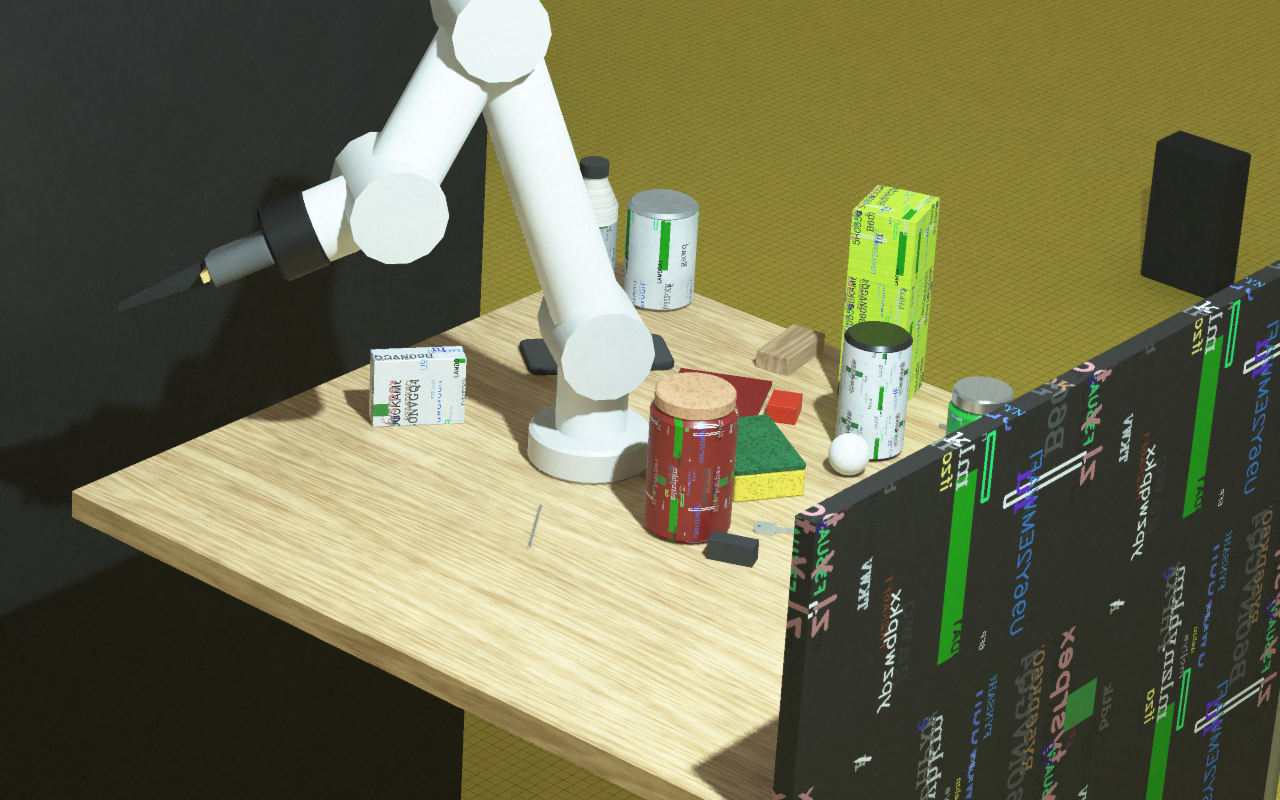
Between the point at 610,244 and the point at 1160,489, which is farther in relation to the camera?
the point at 610,244

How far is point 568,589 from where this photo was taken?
3.400 m

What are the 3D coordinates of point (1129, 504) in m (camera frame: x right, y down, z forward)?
(0.424, 0.090, 3.303)

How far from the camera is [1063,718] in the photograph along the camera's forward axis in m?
3.337

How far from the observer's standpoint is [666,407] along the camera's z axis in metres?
3.438

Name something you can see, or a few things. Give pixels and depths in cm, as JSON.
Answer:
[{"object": "block", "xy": [790, 350], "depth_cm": 383.3}]

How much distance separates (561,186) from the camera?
11.372 ft

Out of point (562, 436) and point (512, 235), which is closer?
point (562, 436)

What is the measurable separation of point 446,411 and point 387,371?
7.4 cm

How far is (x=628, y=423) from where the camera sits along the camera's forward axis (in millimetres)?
3628

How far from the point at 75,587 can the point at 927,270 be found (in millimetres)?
917

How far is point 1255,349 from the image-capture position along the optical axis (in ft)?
11.139

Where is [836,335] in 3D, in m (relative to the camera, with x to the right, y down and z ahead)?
(0.312, -0.102, 6.053)

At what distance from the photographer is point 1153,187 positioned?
625.6 centimetres

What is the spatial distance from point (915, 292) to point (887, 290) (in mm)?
30

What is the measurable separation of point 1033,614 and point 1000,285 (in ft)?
10.061

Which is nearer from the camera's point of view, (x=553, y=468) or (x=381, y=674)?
(x=553, y=468)

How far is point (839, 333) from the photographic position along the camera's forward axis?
6061 millimetres
